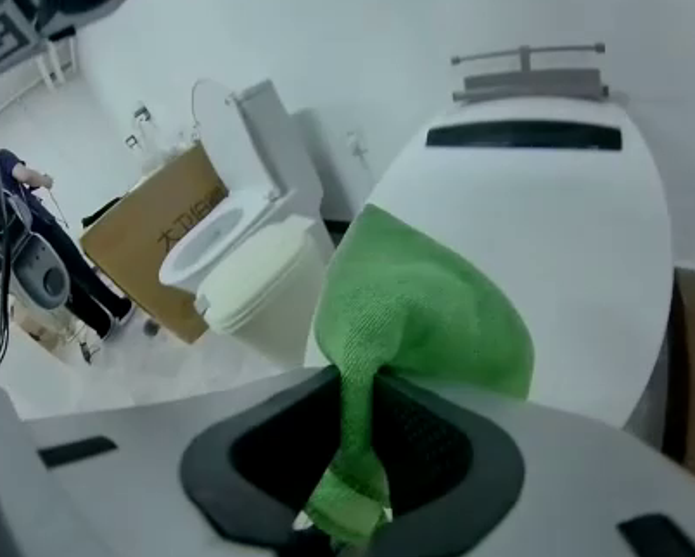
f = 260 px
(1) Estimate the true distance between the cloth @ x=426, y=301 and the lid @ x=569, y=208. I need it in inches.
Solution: 9.8 inches.
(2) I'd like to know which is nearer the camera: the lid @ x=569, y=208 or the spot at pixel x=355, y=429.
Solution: The spot at pixel x=355, y=429.
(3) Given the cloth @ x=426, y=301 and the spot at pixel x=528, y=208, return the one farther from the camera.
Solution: The spot at pixel x=528, y=208.
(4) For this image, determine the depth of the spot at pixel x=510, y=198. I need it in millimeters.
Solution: 265 millimeters.
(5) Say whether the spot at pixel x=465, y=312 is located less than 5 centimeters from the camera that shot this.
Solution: No.
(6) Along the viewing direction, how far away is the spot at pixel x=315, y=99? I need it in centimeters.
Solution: 70.3 centimeters.
